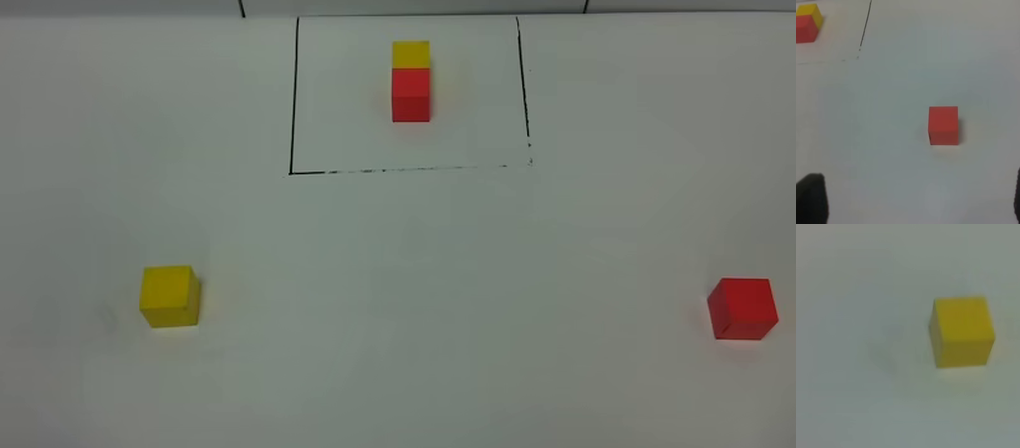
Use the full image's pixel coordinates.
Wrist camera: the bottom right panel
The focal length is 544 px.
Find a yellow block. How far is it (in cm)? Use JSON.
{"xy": [962, 331], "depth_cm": 38.6}
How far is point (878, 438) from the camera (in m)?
0.376
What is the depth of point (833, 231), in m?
0.488
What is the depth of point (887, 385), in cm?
40.2
